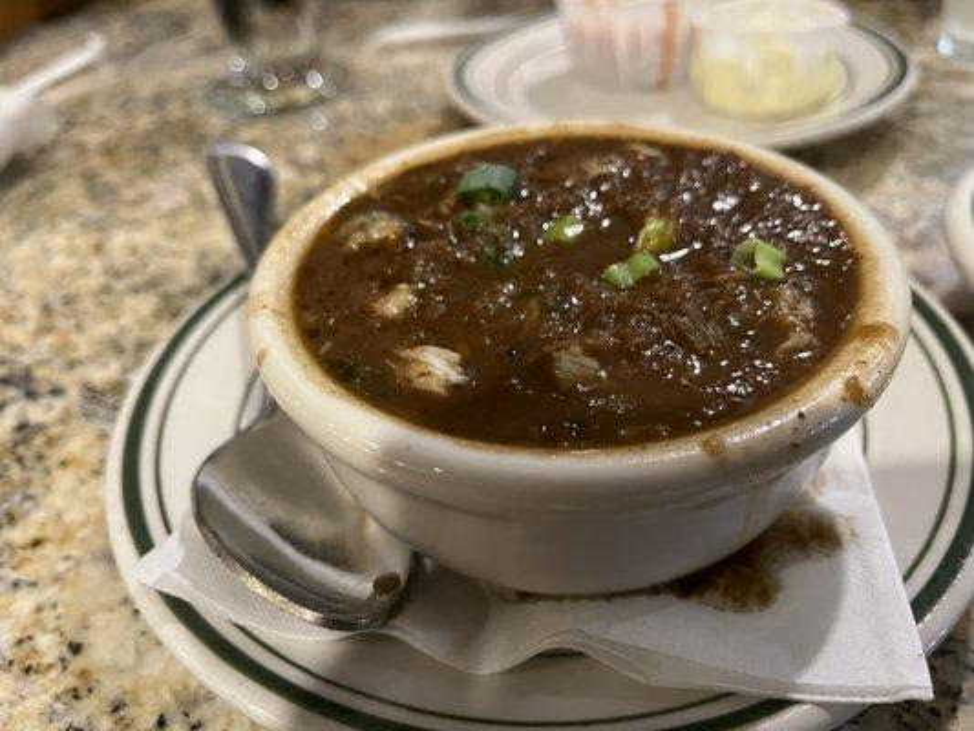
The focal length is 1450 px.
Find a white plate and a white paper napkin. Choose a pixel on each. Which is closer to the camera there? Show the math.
White plate: at (554, 90), depth ≈ 49.5 cm
White paper napkin: at (667, 629), depth ≈ 25.2 cm
Compare the depths: 25.2 < 49.5
Closer: white paper napkin
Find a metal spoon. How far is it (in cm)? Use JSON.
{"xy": [287, 476], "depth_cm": 29.1}
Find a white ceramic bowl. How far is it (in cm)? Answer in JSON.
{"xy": [578, 485], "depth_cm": 23.4}
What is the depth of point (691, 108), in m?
0.47
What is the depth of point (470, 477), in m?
0.24
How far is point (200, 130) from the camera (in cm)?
50.4
